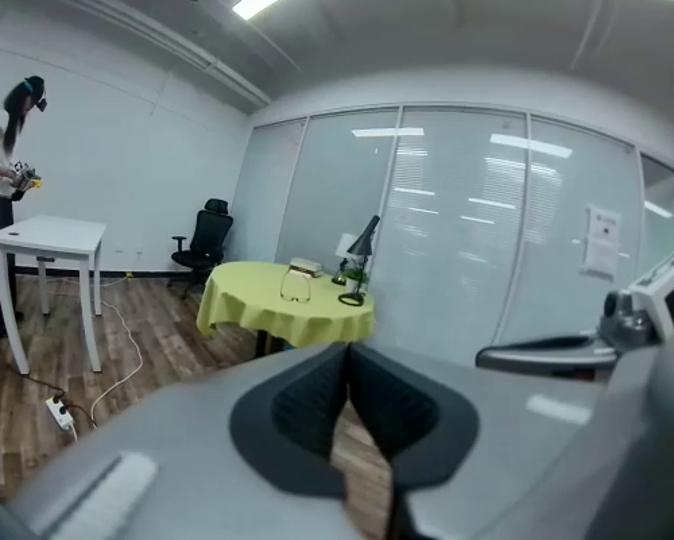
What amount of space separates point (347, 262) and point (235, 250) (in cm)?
185.7

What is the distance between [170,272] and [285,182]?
201.5 centimetres

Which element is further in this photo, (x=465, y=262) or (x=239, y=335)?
(x=239, y=335)

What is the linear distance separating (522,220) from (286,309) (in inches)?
63.49

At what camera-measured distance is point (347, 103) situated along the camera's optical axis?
5.621 ft

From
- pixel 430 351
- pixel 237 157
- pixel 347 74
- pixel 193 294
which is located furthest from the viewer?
pixel 237 157

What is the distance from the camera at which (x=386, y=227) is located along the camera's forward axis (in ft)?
5.285

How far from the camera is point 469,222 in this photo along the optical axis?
1292 mm

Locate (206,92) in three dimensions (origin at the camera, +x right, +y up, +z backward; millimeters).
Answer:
(-1822, 2346, -1862)

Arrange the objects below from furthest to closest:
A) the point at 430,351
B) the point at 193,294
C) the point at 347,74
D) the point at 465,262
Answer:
the point at 193,294 → the point at 347,74 → the point at 430,351 → the point at 465,262

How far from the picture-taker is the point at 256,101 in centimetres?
221.1

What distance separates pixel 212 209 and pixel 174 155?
869 mm

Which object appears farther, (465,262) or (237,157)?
(237,157)

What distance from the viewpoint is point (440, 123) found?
4.306 ft

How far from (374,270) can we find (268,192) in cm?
159.4

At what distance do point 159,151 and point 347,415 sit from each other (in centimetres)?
326.0

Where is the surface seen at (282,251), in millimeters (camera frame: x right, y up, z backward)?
(-595, 191, -2168)

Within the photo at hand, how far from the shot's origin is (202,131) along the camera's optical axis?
6.757 ft

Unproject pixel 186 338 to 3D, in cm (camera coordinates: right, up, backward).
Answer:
(-123.1, -59.6, -145.9)

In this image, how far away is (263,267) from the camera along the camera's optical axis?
4.731 ft

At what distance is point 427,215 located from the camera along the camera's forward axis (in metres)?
1.439

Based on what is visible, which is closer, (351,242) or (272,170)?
(351,242)

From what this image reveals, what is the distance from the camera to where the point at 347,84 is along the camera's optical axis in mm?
1699
